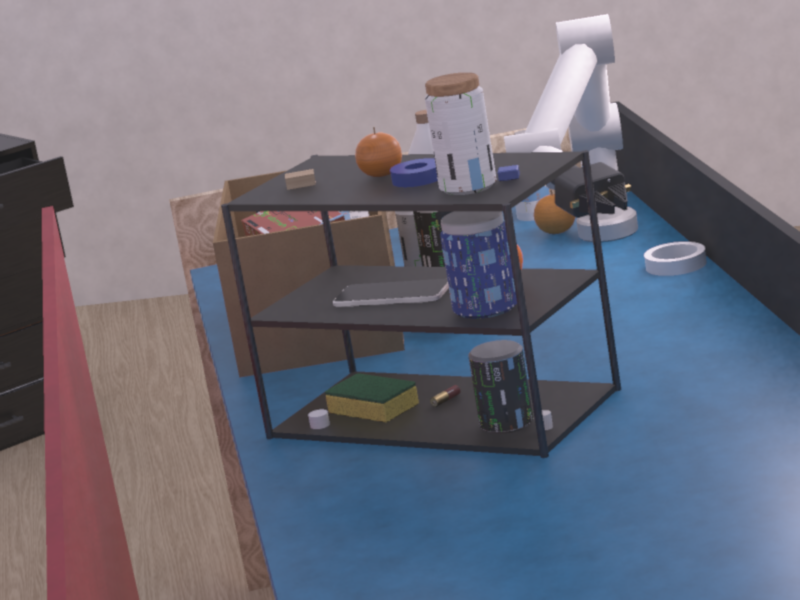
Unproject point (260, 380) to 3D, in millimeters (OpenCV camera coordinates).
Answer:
(-196, 113, 2958)

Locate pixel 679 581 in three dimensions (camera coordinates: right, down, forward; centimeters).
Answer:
(31.3, 31.5, 235.8)

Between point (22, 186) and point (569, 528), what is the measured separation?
8.585ft

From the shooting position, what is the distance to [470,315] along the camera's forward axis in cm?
277.5

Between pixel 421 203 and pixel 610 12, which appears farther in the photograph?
pixel 610 12

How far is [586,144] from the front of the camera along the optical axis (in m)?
3.578

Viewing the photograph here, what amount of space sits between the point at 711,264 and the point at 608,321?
1.805 ft

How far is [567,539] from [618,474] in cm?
18.8

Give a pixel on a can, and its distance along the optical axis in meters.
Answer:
(500,386), 2.811 meters

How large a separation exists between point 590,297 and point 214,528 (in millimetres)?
1406

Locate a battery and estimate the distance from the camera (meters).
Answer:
(445, 396), 2.978 meters

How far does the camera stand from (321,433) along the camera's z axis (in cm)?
294.7

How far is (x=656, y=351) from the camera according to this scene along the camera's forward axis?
306.9cm

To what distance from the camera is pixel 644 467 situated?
2.676 m

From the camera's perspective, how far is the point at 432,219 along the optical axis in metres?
3.403

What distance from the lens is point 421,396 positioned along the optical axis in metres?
3.023

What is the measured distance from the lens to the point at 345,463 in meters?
2.852

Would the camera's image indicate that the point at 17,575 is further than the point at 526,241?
Yes

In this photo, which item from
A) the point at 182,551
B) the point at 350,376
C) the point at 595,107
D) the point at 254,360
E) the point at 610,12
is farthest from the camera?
the point at 610,12
